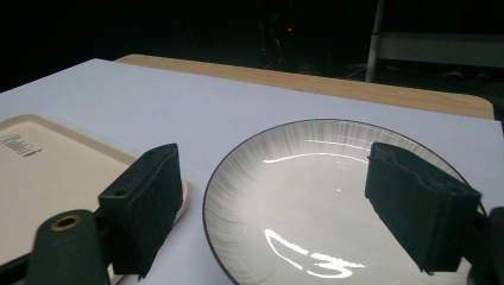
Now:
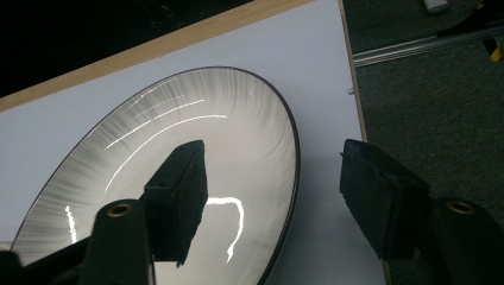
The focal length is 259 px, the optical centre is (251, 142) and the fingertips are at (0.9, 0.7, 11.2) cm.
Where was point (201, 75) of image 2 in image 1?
[381, 133]
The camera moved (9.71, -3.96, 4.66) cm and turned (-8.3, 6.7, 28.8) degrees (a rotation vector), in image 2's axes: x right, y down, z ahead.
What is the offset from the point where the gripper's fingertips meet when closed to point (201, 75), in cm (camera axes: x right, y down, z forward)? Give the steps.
In image 1: (381, 133)
Lens distortion: small
Without the rotation = (381, 133) rotated by (8.3, -6.7, -28.8) degrees = (321, 44)
Disparity in x = 321 - 201 = 120 px
Pixels from centre = 321 - 251 = 70 px
Depth = (focal length · move right - pixels from centre · move ahead) / disparity = (259 · 9.71 - 70 · 4.66) / 120 = (2514.89 - 326.2) / 120 = 2188.69 / 120 = 18.2 cm
Right of the camera = (x - centre x) · depth / focal length = (201 - 251) · 18.2 / 259 = -3.5 cm
Down from the camera = (y - centre y) · depth / focal length = (75 - 142) · 18.2 / 259 = -4.7 cm
Offset = (right, down, depth) - fingertips = (-3.5, -4.7, 18.2) - (0.9, 0.7, 11.2) = (-4.4, -5.4, 7.0) cm
Between the fingers? no
